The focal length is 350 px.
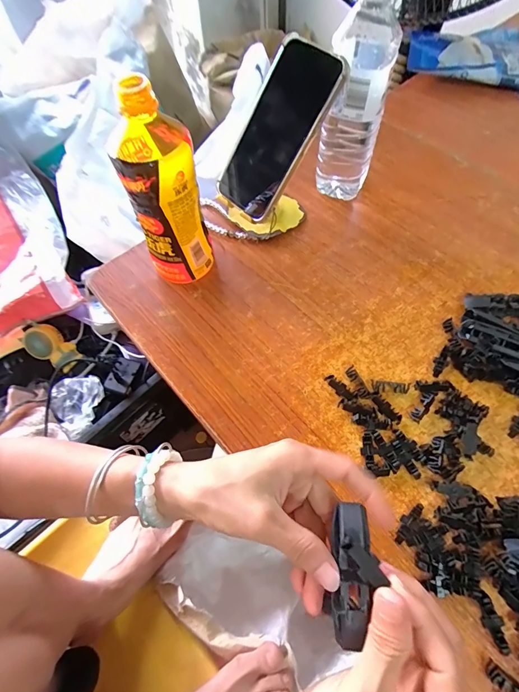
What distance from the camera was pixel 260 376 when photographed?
35.4 cm

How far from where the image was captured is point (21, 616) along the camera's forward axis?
232 millimetres

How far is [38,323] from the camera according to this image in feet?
2.334

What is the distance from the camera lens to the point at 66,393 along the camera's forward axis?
0.663 meters

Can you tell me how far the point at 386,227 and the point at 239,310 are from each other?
8.62 inches

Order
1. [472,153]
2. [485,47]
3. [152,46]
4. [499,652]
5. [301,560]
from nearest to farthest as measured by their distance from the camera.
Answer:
[301,560] → [499,652] → [472,153] → [485,47] → [152,46]

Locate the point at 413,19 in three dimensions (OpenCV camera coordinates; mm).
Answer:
(255, -539, 586)

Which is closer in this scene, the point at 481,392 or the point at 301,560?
the point at 301,560

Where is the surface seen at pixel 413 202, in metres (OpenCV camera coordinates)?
(0.203, -0.190, 0.468)

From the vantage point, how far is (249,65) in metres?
0.589

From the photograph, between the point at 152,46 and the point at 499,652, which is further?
the point at 152,46

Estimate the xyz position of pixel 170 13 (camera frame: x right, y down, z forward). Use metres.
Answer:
(-0.358, -1.339, 1.425)

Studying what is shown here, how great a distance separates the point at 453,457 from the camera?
305 millimetres

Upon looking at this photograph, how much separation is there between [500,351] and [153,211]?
354 millimetres

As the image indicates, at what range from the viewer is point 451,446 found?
0.308 metres

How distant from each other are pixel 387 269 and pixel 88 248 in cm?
39.5

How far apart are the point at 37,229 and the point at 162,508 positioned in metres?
0.742

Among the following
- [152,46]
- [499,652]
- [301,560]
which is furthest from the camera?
[152,46]

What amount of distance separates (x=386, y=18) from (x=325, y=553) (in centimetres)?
45.8

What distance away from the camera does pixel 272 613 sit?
0.469m

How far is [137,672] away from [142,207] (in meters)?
0.505

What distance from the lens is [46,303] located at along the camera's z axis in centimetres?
67.4
